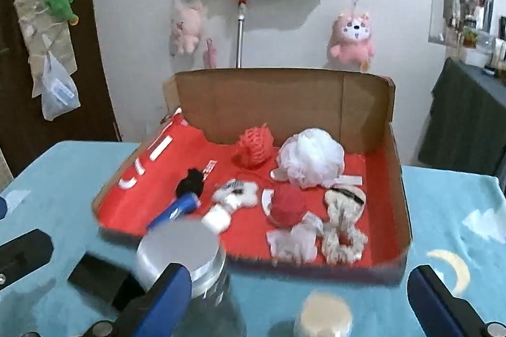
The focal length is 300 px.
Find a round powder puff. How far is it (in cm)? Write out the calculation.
Pixel: (288, 204)
Edges: (271, 201), (306, 213)
Apparent span = √((306 − 271)² + (213 − 201)²) = 37 px
Real span ≈ 4.3 cm
Depth = focal length × real span / apparent span = 300 × 4.3 / 37 = 34.9 cm
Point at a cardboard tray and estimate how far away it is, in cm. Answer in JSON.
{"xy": [221, 103], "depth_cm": 46.4}
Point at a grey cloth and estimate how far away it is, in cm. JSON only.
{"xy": [484, 128], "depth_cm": 74.7}
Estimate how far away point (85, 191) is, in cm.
41.3
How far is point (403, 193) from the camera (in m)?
0.287
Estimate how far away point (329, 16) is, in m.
1.098
